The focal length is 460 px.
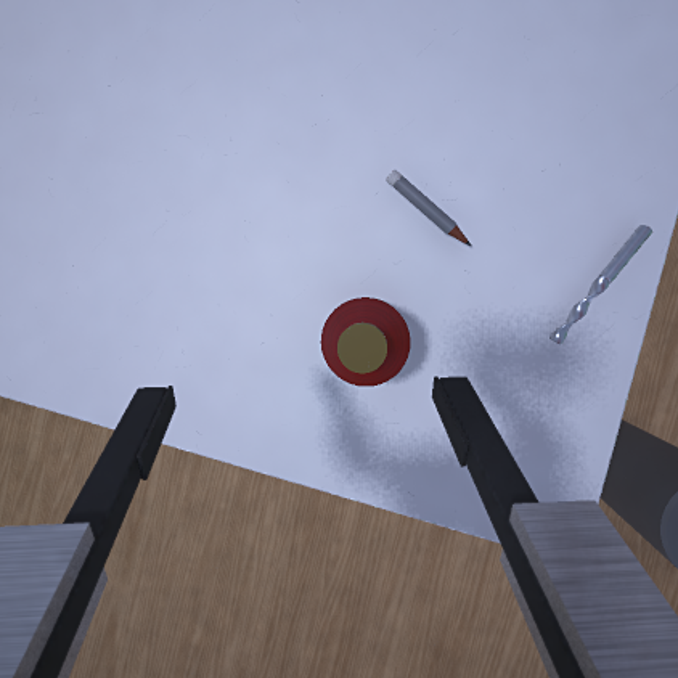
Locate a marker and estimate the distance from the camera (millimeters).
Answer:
[426, 206], 387 millimeters

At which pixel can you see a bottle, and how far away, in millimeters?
(365,341), 274 millimeters

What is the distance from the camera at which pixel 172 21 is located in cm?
40.7

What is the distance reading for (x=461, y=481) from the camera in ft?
1.368

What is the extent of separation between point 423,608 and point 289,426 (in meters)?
1.056

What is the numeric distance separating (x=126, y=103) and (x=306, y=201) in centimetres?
20.1

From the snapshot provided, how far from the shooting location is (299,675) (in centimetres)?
129.6

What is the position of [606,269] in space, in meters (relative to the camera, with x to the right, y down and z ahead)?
(0.222, -0.060, 0.382)

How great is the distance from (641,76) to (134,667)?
172.1 cm

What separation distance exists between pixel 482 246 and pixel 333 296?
0.138 metres

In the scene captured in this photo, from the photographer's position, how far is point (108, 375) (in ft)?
1.453

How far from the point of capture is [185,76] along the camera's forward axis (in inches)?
16.15

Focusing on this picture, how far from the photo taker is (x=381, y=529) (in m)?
1.238

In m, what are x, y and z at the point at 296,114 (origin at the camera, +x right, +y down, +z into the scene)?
(-0.039, -0.207, 0.403)

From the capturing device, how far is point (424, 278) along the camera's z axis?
405mm

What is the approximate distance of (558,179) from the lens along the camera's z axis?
38.7 cm
